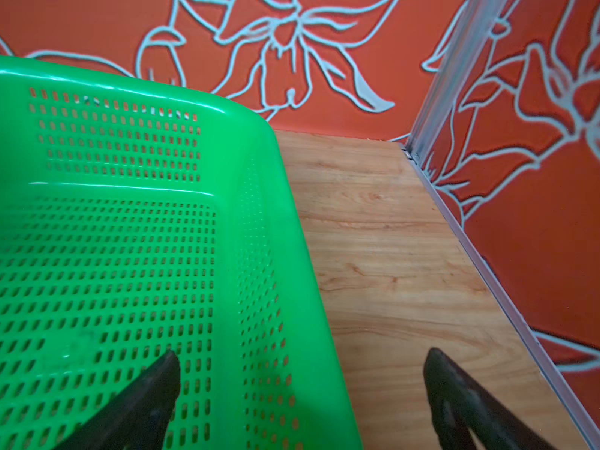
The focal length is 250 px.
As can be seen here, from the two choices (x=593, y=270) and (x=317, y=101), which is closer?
(x=593, y=270)

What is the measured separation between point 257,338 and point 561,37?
41.0cm

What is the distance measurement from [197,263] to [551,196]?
37.4cm

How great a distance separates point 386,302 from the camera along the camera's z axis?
240mm

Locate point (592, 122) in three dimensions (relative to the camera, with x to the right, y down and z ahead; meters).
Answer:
(0.280, -0.092, 0.235)

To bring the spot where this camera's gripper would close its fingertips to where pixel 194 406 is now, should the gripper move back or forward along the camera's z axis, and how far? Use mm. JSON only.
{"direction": "forward", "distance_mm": 69}

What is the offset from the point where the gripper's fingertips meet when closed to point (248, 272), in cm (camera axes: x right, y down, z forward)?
(-4.1, -1.5, 9.8)

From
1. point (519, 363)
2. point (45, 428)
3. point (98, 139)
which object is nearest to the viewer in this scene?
point (45, 428)

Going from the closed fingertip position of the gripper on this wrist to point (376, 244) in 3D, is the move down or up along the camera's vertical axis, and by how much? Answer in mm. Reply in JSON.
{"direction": "up", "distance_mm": 28}

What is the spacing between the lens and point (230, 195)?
282 mm

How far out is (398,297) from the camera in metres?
0.245

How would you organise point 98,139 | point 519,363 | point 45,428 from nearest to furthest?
1. point 45,428
2. point 519,363
3. point 98,139

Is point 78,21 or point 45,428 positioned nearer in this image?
point 45,428

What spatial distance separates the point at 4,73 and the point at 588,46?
52.2 centimetres

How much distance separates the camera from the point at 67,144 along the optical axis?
0.799 feet

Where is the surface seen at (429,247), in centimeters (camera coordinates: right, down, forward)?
(15.1, 2.4, 29.3)

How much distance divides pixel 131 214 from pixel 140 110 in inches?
3.70

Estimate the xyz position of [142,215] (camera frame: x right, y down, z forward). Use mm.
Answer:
(-158, -9, 254)

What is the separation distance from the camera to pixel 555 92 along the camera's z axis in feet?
0.876

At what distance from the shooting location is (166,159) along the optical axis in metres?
0.268

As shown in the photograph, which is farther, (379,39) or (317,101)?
(317,101)

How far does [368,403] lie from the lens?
184mm

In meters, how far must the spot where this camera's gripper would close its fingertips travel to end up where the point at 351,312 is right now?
0.143

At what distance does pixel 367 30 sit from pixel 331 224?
30.8 cm

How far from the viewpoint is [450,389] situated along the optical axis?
8.2cm

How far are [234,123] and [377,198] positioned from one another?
205mm

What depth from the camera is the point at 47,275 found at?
198 mm
